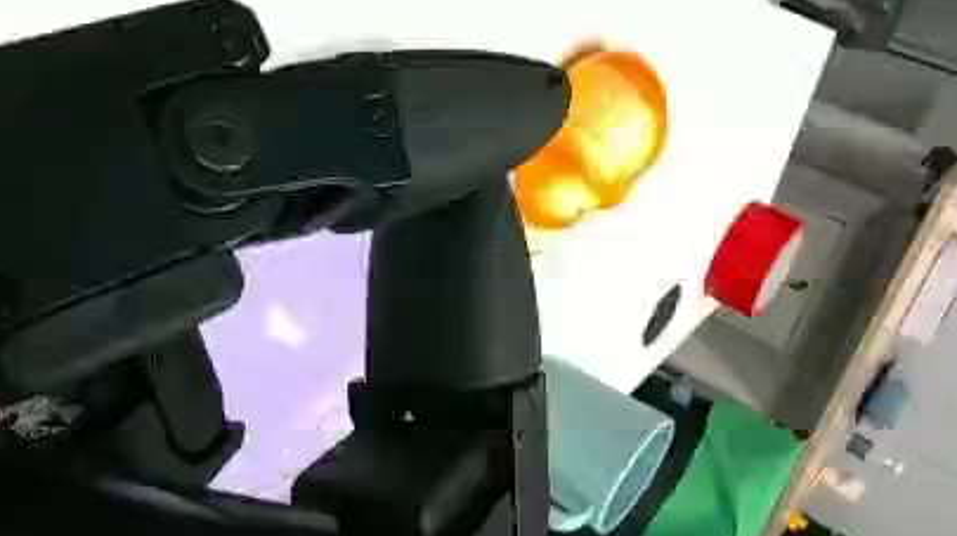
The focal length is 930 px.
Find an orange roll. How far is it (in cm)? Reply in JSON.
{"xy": [601, 128], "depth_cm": 41.3}
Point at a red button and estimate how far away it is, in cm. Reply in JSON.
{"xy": [750, 256], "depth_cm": 79.0}
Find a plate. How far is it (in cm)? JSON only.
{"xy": [308, 345], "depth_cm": 36.3}
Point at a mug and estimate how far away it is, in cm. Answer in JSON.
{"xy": [601, 463], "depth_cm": 49.6}
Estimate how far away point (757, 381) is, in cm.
234.9
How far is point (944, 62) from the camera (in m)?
2.221
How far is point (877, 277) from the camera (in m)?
2.161
